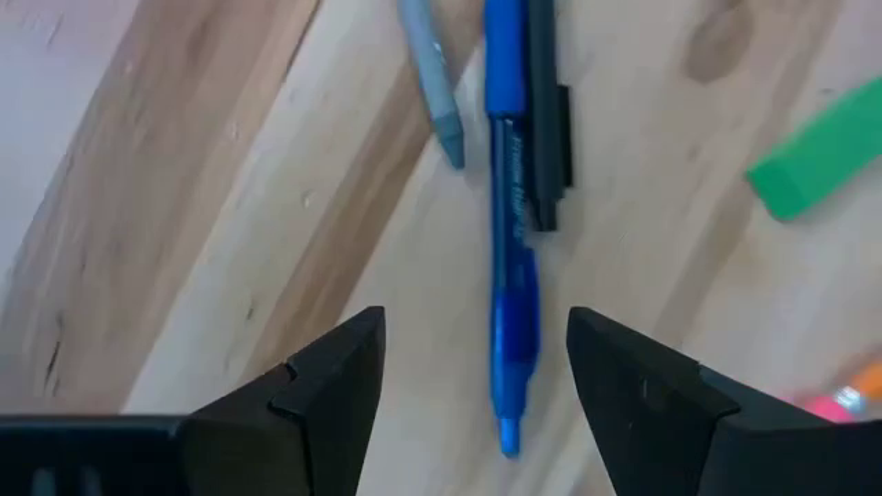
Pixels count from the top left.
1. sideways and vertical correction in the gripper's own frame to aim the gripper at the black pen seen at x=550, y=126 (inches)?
Right: 0.8 inches; up: 1.8 inches.
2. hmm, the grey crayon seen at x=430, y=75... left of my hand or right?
Left.
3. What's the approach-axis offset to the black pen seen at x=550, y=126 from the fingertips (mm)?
33 millimeters.
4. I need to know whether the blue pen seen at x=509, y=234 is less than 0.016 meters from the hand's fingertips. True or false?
False.
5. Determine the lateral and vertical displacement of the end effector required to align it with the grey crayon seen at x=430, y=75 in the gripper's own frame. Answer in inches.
Left: 0.6 inches; up: 2.3 inches.
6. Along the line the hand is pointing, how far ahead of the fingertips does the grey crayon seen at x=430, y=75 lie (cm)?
3.8 centimeters.
